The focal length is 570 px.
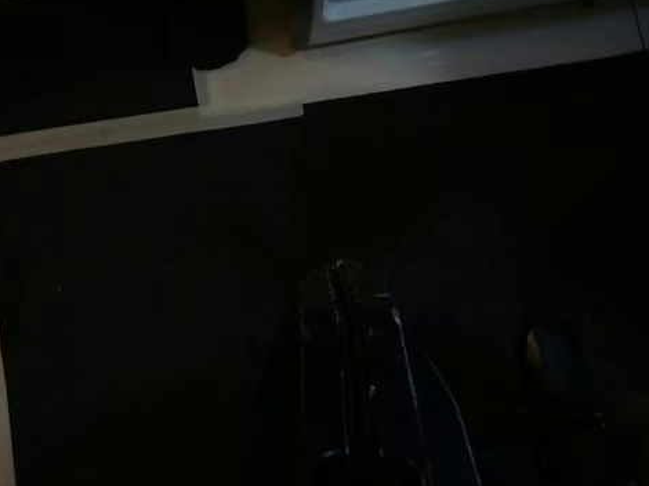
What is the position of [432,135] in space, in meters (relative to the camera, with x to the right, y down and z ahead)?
(0.122, -0.121, 0.633)

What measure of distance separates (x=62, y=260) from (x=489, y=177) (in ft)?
1.585

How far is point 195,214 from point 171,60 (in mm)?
182

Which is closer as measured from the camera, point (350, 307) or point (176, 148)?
point (350, 307)

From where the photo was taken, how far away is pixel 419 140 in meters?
0.632

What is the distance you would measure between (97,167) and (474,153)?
424 millimetres

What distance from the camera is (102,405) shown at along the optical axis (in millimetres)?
590

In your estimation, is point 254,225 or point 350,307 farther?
point 254,225

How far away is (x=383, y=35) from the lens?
2.075 ft

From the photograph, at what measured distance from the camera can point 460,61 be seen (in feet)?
2.097

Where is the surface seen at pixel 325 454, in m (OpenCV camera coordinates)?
(0.000, 0.025, 0.067)

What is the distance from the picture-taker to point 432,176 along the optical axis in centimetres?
63.1

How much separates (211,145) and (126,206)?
11.7 centimetres

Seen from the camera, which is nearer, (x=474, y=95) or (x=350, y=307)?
(x=350, y=307)

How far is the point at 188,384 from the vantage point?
59.9 cm

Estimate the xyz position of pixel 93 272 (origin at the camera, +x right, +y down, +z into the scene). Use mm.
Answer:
(-254, 33, 597)

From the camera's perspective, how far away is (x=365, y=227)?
24.55 inches

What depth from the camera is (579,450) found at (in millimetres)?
589

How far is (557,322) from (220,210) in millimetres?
391

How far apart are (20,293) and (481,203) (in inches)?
20.42

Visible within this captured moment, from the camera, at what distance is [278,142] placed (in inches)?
24.45
